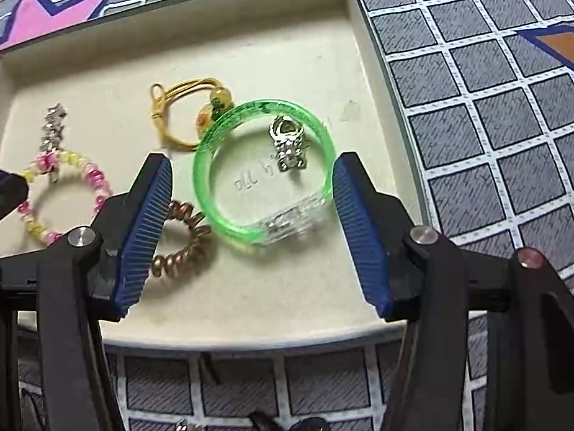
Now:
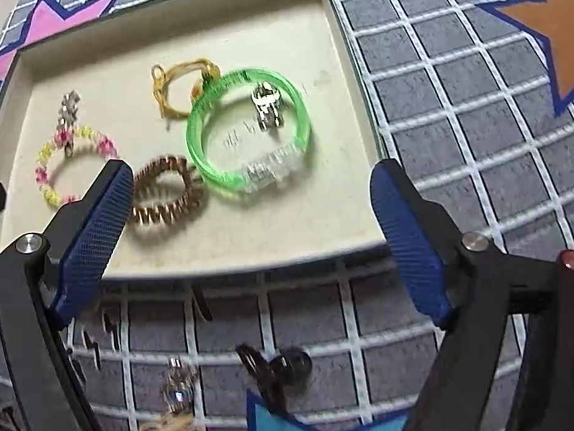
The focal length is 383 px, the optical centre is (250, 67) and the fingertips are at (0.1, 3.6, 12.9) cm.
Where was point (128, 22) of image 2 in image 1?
[124, 27]
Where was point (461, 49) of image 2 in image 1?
[503, 83]
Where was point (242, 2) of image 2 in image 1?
[257, 12]
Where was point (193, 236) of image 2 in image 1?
[200, 292]
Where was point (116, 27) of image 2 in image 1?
[110, 32]
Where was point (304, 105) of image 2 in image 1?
[332, 145]
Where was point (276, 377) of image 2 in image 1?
out of view
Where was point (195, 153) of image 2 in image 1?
[202, 194]
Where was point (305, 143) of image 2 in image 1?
[331, 189]
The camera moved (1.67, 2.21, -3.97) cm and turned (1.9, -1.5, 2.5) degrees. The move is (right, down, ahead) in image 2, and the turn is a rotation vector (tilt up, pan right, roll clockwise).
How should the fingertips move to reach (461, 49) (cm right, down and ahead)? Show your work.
Match in image 1: (503, 83)
Lens distortion: too large to triangulate
Depth ~ 23.4 cm
Right of the camera ~ 14.5 cm
Down from the camera ~ -1.3 cm
From the fingertips = (right, down, depth) - fingertips = (14.5, -1.3, 23.4) - (0.1, 3.6, 12.9) = (14.4, -4.9, 10.5) cm
Would closing now pinch that exact spot? no
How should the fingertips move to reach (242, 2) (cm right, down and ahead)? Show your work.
Match in image 1: (257, 12)
Lens distortion: small
Corrected for the turn = (257, 12) rotated by (-1.9, 1.5, -2.5) degrees = (265, 24)
Parallax in x = 265 - 242 = 23 px
Pixels from centre = 265 - 250 = 15 px
Depth = (focal length * move right - pixels from centre * move ahead) / parallax = (383 * 1.67 - 15 * (-3.97)) / 23 = (639.61 - (-59.55)) / 23 = 699.16 / 23 = 30.4 cm
Right of the camera = (x - centre x) * depth / focal length = (242 - 250) * 30.4 / 383 = -0.6 cm
Down from the camera = (y - centre y) * depth / focal length = (2 - 67) * 30.4 / 383 = -5.2 cm
From the fingertips = (right, down, depth) - fingertips = (-0.6, -5.2, 30.4) - (0.1, 3.6, 12.9) = (-0.7, -8.8, 17.5) cm
Would closing now pinch that exact spot? no
